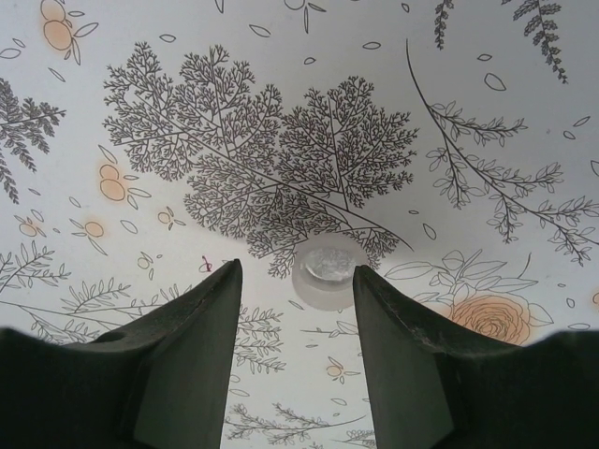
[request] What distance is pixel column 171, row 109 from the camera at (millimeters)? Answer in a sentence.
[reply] Pixel column 171, row 109 is at a depth of 140 mm.
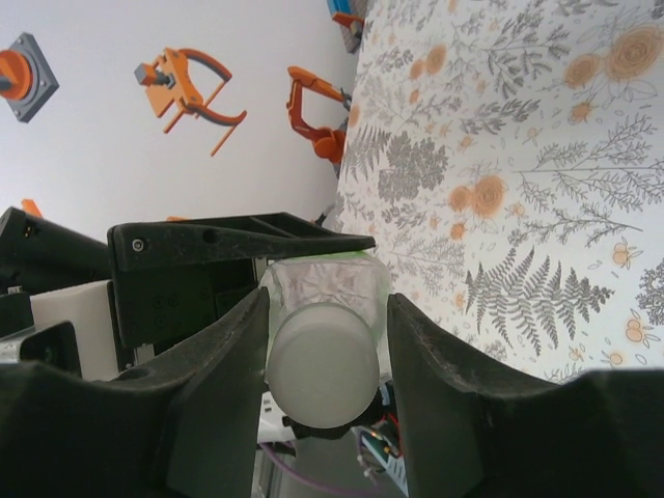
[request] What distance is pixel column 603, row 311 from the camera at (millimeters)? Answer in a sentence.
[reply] Pixel column 603, row 311 is at a depth of 329 mm.
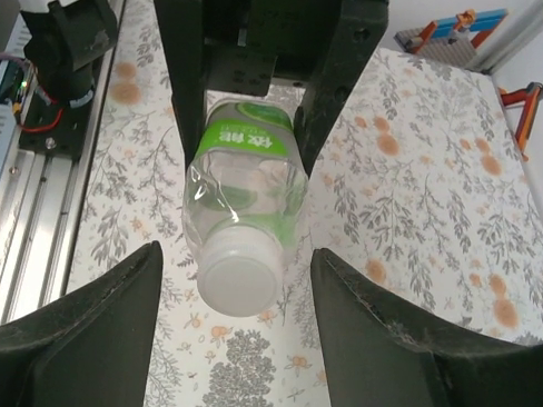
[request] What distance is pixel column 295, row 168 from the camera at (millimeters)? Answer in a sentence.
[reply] Pixel column 295, row 168 is at a depth of 205 mm.
